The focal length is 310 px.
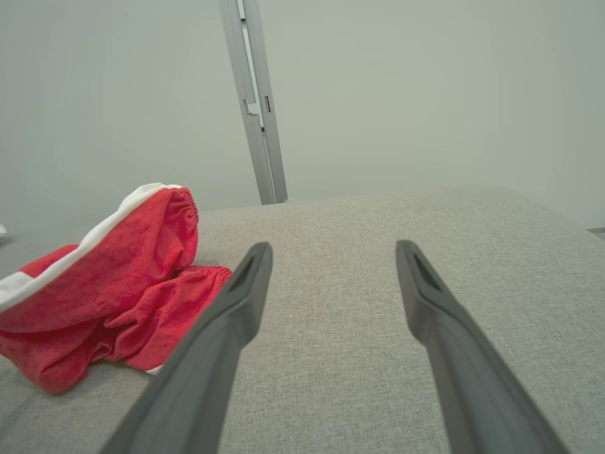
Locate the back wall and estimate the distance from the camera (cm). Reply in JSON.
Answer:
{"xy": [423, 95], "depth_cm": 64.4}

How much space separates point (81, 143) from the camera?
0.70 meters

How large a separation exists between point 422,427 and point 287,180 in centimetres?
60.4

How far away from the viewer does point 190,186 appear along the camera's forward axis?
742mm

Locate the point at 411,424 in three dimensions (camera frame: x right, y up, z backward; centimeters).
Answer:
(6.8, -12.3, -18.7)

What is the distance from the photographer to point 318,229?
1.290 ft

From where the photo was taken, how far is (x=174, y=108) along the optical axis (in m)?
0.67

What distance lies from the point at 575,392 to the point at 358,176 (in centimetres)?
58.5

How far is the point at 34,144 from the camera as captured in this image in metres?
0.71

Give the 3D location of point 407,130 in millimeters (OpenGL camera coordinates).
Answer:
(234, 214, -675)

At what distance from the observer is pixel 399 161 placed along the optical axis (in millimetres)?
704

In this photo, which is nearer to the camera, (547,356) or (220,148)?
(547,356)

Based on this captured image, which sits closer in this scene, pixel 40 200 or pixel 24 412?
pixel 24 412

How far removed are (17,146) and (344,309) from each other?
33.18 inches

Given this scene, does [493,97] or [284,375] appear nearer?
[284,375]

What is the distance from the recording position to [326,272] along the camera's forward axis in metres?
0.31

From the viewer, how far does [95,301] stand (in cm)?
22.1

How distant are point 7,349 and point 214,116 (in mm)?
564
